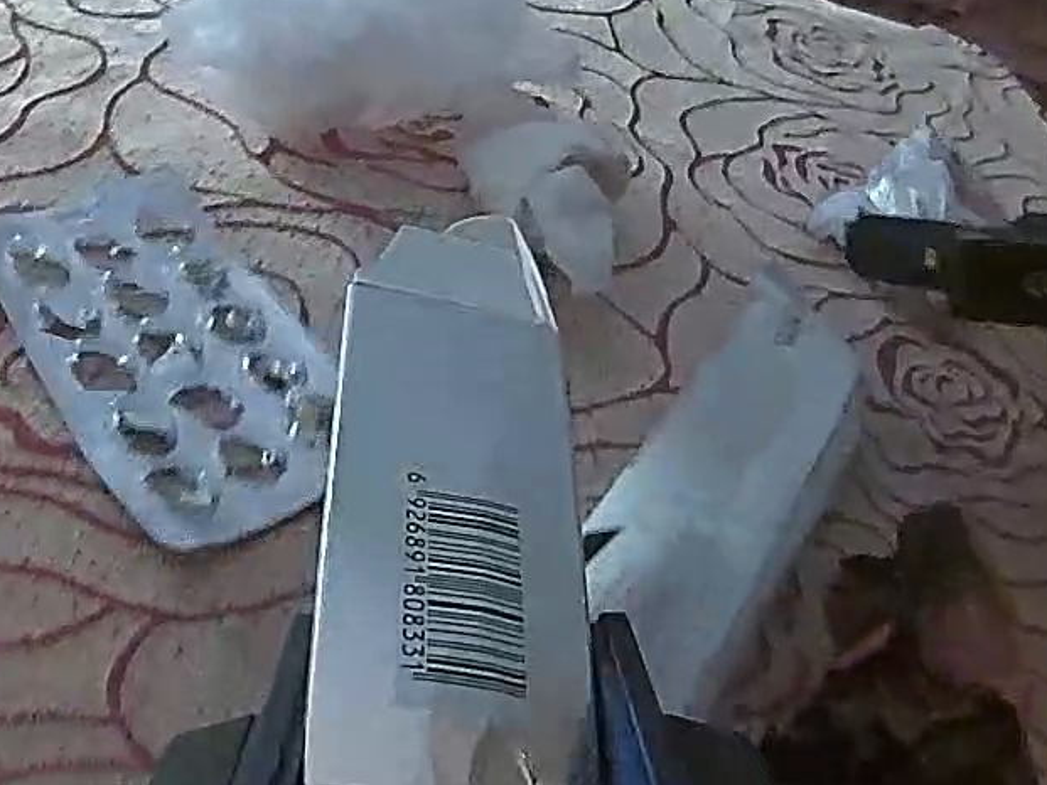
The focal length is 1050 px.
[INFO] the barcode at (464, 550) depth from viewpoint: 5 inches
